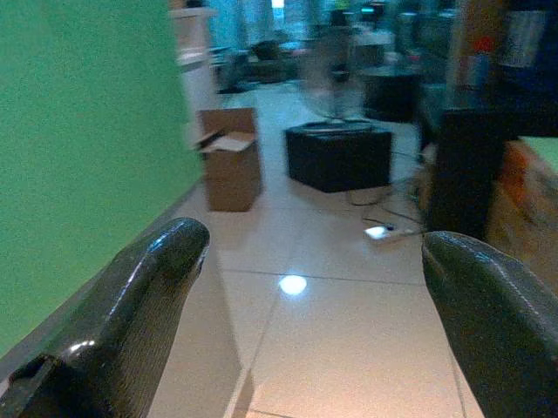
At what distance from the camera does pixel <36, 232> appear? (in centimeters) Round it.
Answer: Its depth is about 34 centimetres.
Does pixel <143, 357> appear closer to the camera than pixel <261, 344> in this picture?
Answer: yes
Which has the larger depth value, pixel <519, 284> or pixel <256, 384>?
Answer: Looks like pixel <256, 384>.
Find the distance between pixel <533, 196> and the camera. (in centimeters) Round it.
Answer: About 83 centimetres from the camera.
